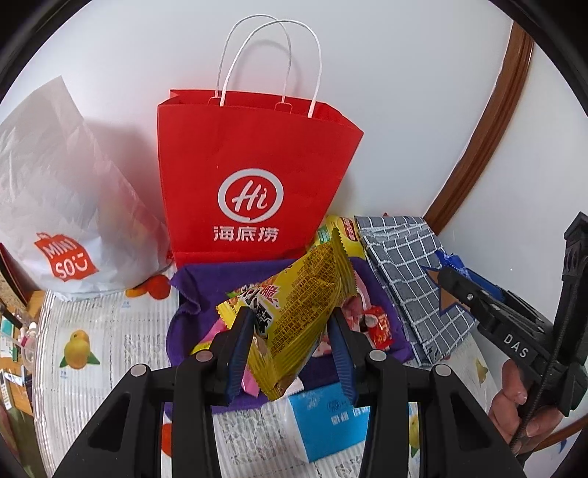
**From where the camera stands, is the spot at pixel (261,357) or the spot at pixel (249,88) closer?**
spot at pixel (261,357)

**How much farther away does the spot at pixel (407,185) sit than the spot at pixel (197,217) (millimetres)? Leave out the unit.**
218

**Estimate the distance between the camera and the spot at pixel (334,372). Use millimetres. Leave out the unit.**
288

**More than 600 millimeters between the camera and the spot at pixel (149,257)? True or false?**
false

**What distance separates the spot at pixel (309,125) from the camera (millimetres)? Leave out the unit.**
212

